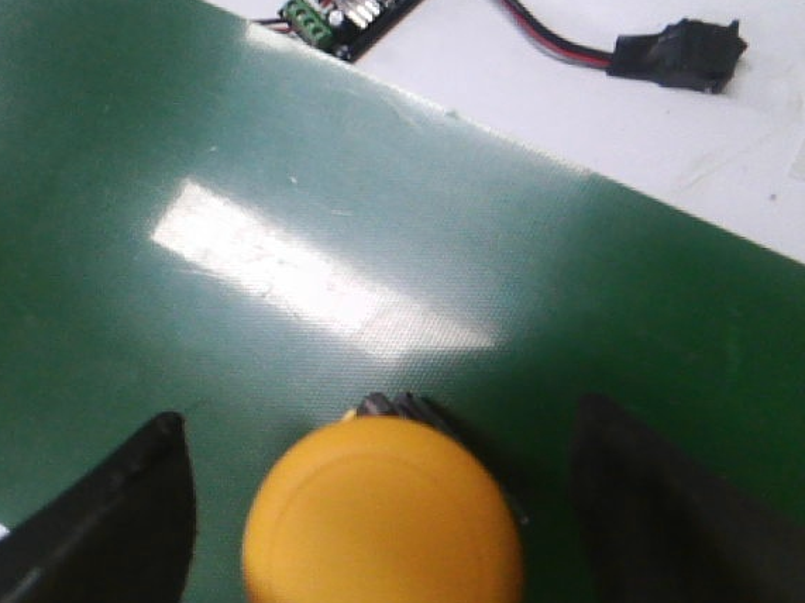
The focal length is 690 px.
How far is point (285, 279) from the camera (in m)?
0.178
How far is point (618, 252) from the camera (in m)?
0.167
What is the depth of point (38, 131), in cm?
19.5
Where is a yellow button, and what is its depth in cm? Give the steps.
Position in the image: (381, 524)
Opposite edges: (248, 519), (511, 519)
Apparent size = 511 - 248 = 263 px
Actual size: about 4.1 cm
Depth = focal length * actual size / apparent size = 690 * 4.1 / 263 = 10.8 cm
